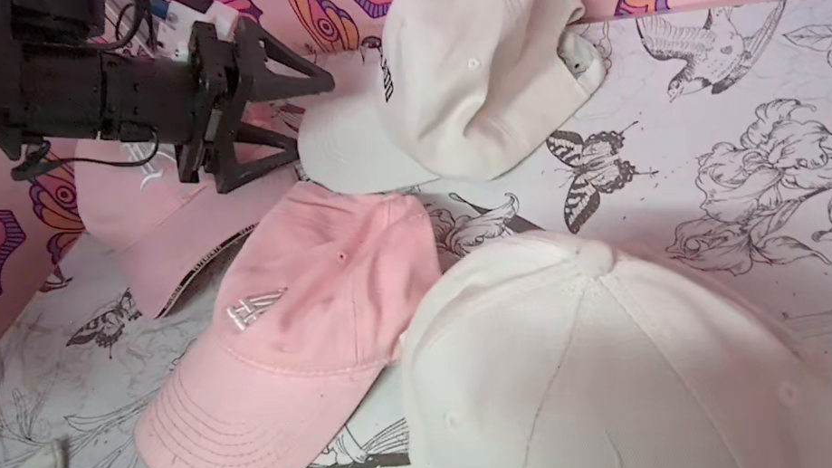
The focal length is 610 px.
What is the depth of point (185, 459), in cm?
35.0
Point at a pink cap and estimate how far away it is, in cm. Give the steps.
Location: (332, 272)
Endpoints: (217, 298), (368, 387)
Size in pixels = √((368 − 217)² + (387 − 298)²) = 175 px
True size ≈ 11.4 cm
Depth = focal length × true size / size in pixels = 610 × 11.4 / 175 = 39.7 cm
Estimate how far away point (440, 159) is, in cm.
45.0
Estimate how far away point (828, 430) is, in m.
0.193
